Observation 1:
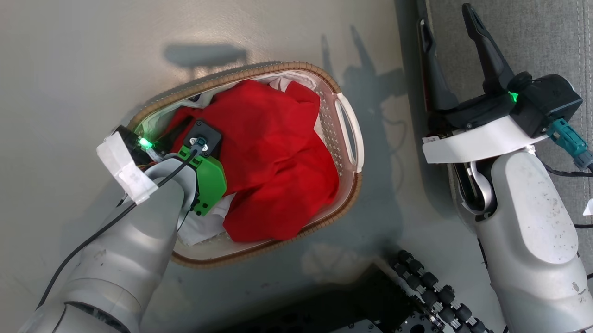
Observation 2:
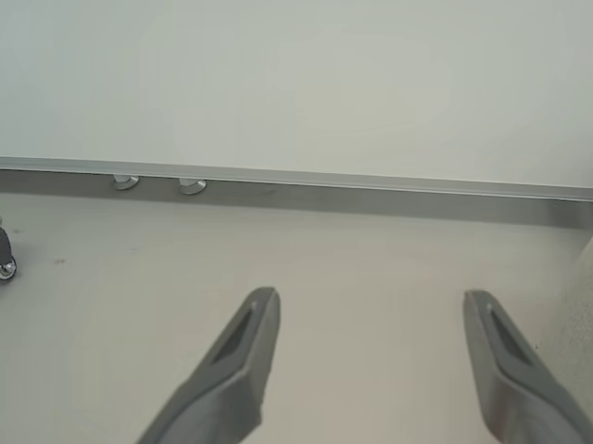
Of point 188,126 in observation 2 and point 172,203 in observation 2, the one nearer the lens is point 188,126 in observation 2.
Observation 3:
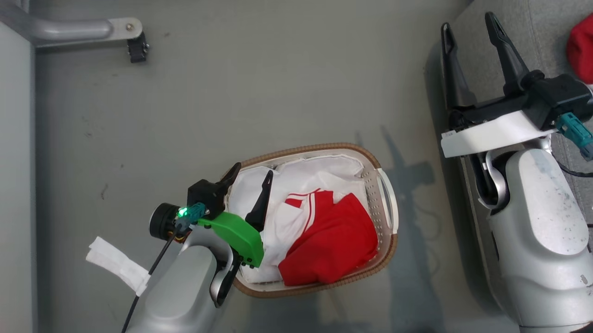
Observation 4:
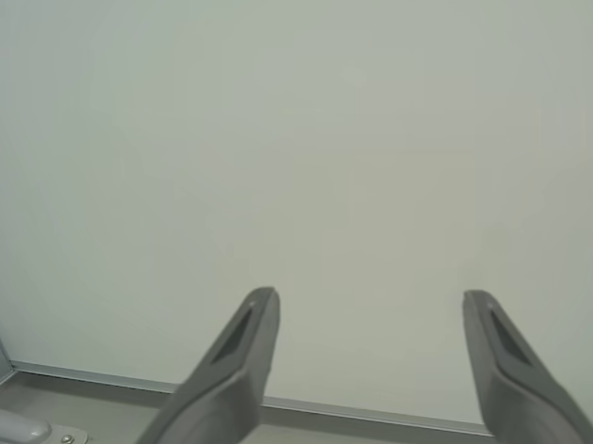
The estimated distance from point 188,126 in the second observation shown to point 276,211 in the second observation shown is 15.3 cm.
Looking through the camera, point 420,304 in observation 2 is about 48.4 cm away.
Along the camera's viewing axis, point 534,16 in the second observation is 39.5 cm out.
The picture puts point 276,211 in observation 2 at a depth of 62.4 cm.
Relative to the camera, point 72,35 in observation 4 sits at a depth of 50.0 cm.
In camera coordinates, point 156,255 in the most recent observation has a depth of 58.3 cm.
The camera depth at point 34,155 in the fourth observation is 57.4 cm.
